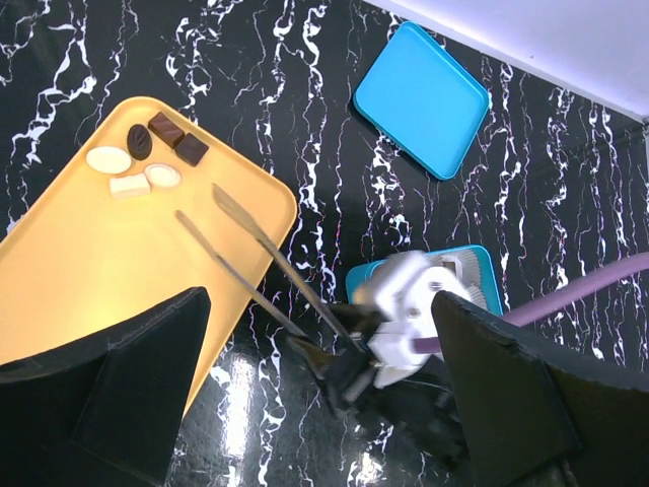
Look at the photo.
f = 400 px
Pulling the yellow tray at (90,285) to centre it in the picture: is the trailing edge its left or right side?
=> left
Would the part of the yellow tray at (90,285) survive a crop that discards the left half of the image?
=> no
